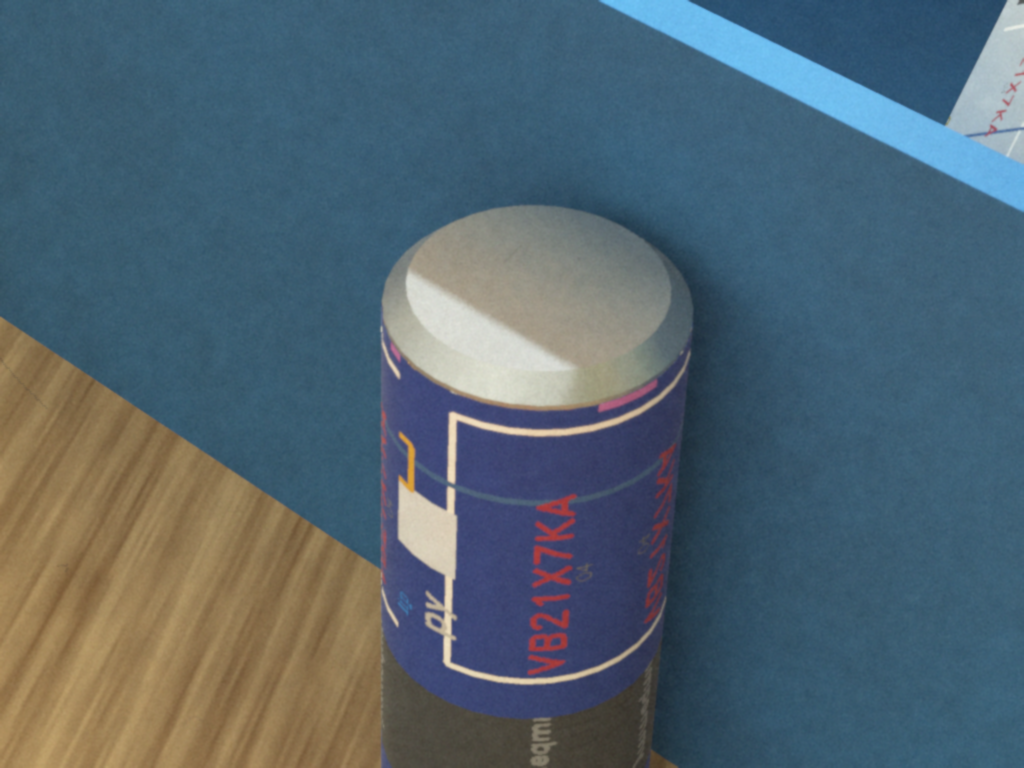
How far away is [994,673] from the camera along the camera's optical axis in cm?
47.5

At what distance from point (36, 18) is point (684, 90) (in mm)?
184

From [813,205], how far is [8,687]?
0.215m

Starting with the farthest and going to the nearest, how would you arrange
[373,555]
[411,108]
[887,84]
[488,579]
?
[887,84], [373,555], [411,108], [488,579]

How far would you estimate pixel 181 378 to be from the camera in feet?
2.015

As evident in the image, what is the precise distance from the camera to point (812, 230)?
453mm

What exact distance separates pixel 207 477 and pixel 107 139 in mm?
82

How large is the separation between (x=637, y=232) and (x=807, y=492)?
0.056 metres

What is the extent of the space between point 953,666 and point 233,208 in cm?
18.3

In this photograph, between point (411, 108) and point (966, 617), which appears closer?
point (966, 617)

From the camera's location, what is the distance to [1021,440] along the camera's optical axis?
1.454ft

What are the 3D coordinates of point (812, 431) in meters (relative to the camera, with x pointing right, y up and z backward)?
(0.053, -0.008, -0.477)

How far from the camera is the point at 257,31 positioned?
531 millimetres

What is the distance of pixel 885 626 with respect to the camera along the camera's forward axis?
48.9cm

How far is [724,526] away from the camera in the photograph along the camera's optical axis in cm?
50.7

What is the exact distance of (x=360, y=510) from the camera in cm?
59.0

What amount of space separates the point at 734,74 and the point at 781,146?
0.047ft

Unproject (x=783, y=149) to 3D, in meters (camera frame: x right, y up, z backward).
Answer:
(0.045, 0.039, -0.448)

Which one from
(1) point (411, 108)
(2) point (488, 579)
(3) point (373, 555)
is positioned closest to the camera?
(2) point (488, 579)

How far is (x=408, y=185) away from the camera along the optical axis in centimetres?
52.2

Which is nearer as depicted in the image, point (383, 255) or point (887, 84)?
point (383, 255)

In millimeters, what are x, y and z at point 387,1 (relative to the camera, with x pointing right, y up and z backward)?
(-23, 70, -499)

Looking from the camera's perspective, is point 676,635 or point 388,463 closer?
point 388,463
